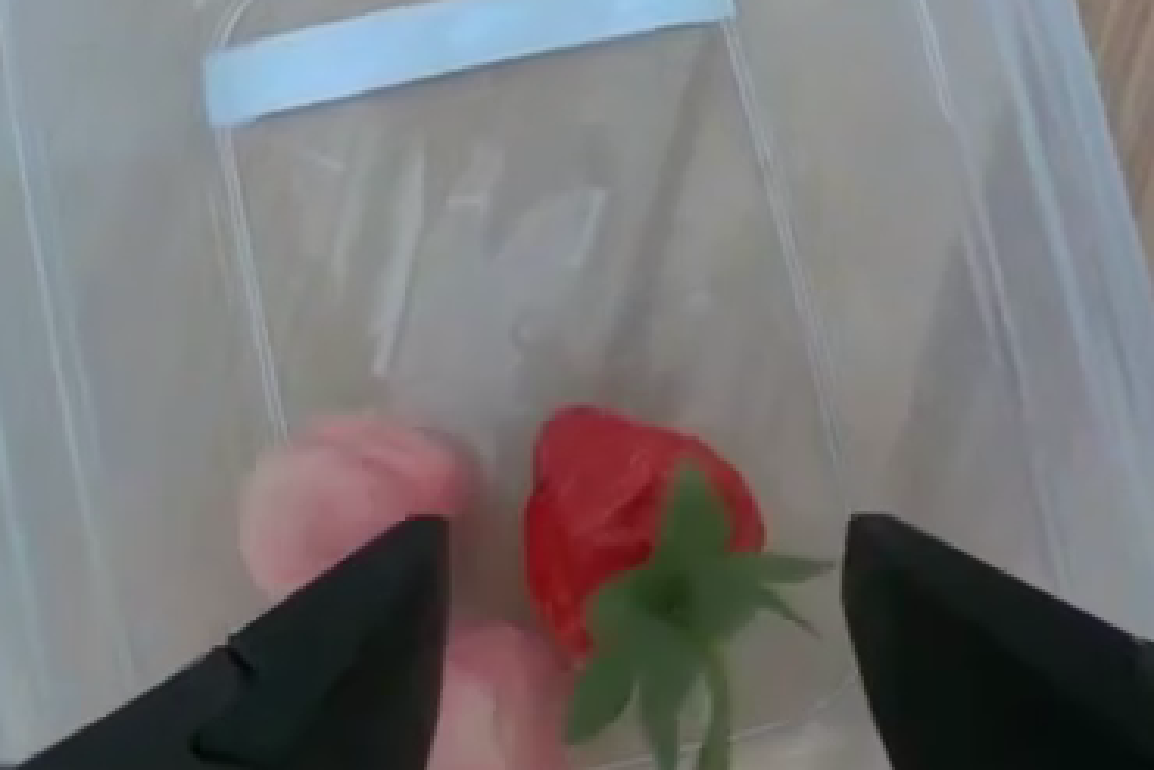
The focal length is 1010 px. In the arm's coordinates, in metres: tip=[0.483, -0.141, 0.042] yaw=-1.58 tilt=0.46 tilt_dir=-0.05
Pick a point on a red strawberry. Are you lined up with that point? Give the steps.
Red strawberry: pixel (625, 547)
Spot straight below the gripper: (637, 558)
Error right in the image ≈ -0.002 m
Error up in the image ≈ 0.001 m
Image right, in the arm's axes = (cos(yaw), sin(yaw)) = (cos(-1.58), sin(-1.58)) = (-0.009, -1.000)
Image up, in the arm's axes = (-sin(yaw), cos(yaw)) = (1.000, -0.009)
Move = error right × image right + error up × image up = -0.002 × (-0.009, -1.000) + 0.001 × (1.000, -0.009) = (0.001, 0.002) m
Target = tip + move = (0.483, -0.141) + (0.001, 0.002) = (0.484, -0.139) m
Length of the move = √(0.001² + 0.002²) = 0.002 m
Lined up (within 0.02 m)? 0.002 < 0.02, so yes
